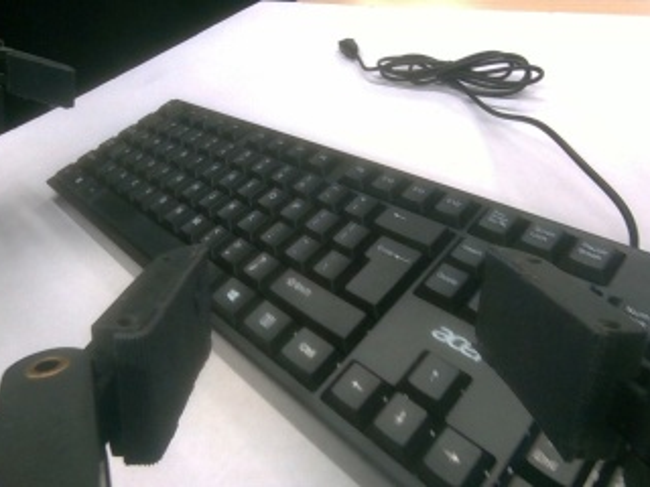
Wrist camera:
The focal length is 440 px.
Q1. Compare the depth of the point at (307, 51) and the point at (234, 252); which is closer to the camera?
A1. The point at (234, 252)

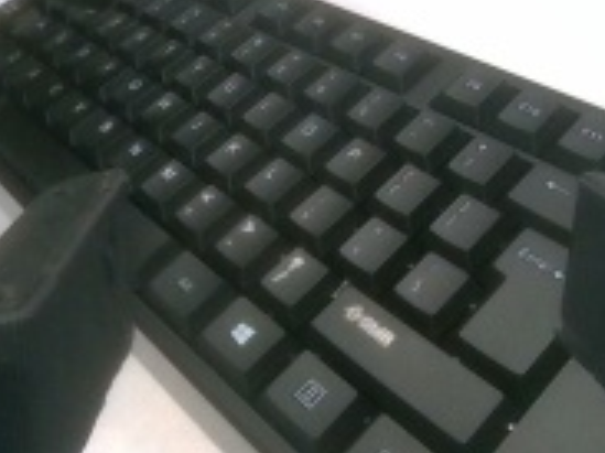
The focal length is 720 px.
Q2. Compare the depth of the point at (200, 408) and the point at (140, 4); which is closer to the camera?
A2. The point at (200, 408)

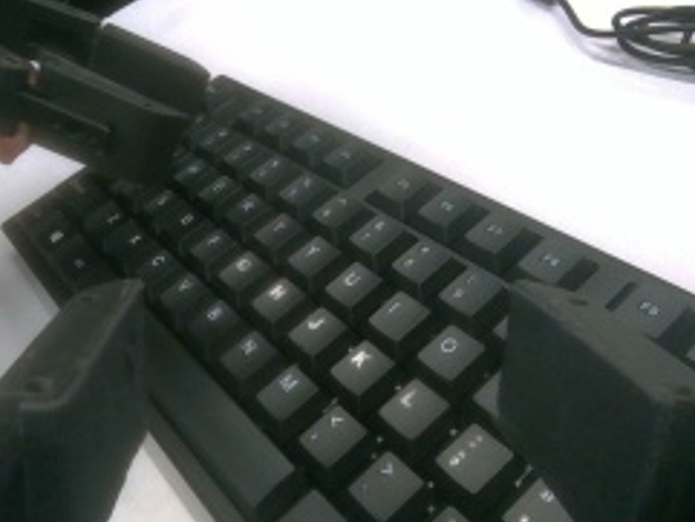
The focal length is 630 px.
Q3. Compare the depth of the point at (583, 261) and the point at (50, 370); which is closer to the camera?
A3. The point at (50, 370)

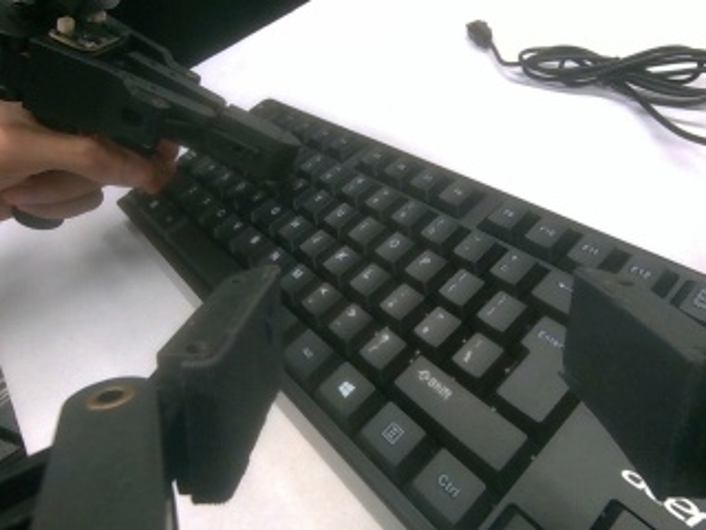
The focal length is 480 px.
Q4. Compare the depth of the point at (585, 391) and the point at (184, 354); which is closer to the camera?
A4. The point at (184, 354)

